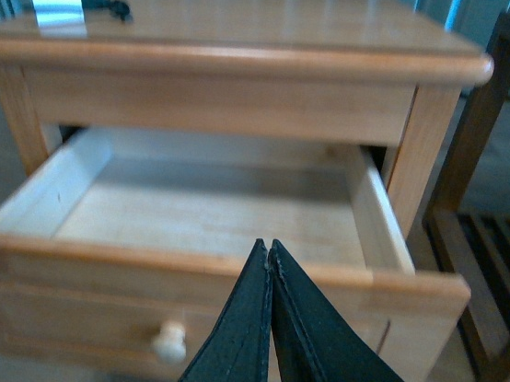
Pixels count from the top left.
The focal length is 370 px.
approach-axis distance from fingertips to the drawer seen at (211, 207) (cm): 27.8
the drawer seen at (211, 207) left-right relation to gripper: left
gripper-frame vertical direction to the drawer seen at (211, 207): down
